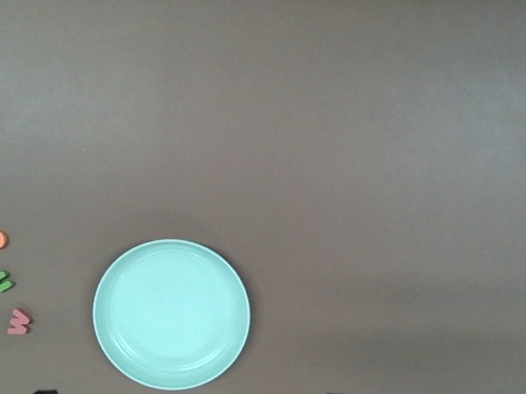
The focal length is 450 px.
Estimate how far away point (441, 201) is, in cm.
56.5
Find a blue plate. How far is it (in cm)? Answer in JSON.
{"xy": [172, 314], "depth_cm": 59.0}
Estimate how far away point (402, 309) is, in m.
0.587
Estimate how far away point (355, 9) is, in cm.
53.2
